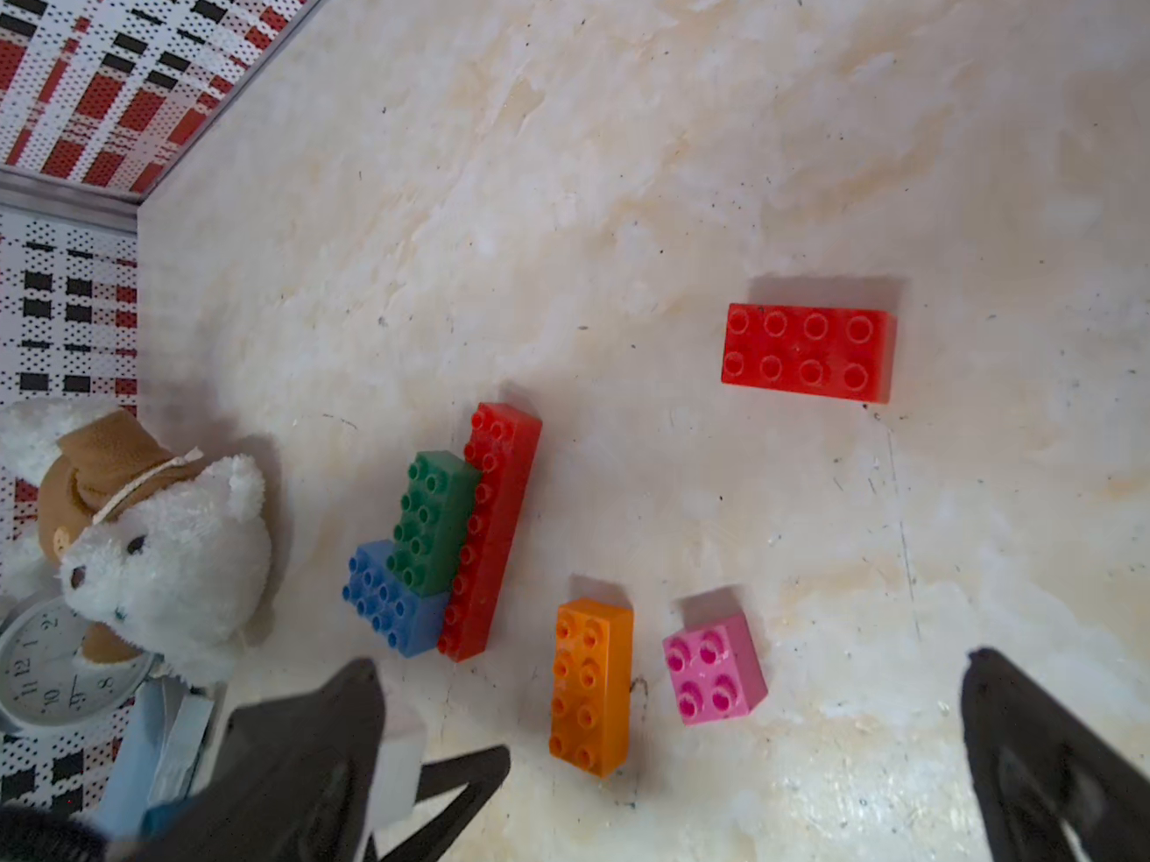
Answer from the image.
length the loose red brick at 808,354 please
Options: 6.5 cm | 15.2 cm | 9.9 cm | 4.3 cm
6.5 cm
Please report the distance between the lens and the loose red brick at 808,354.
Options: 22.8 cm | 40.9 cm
22.8 cm
